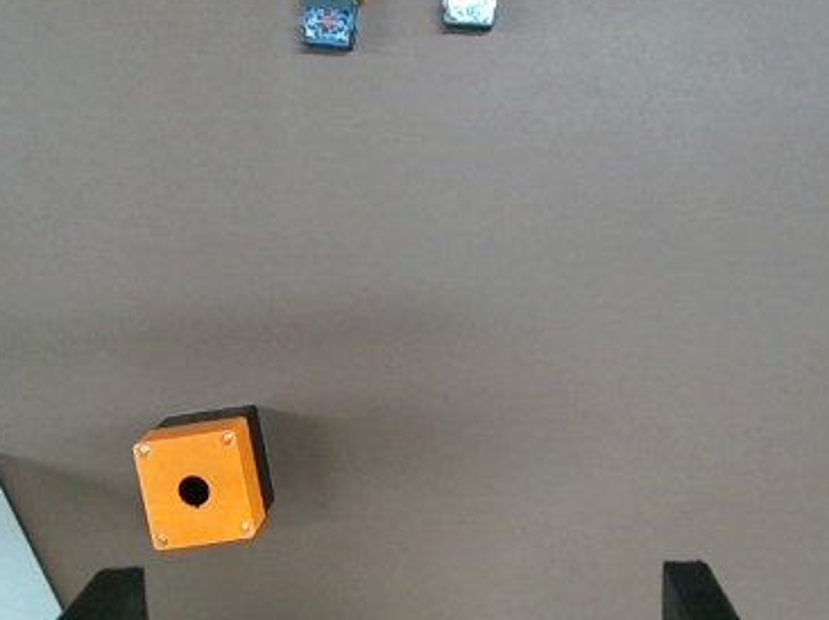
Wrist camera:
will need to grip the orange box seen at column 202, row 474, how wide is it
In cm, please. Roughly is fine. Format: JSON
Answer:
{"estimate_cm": 9}
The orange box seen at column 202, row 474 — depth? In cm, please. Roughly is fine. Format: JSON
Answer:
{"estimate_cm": 59}
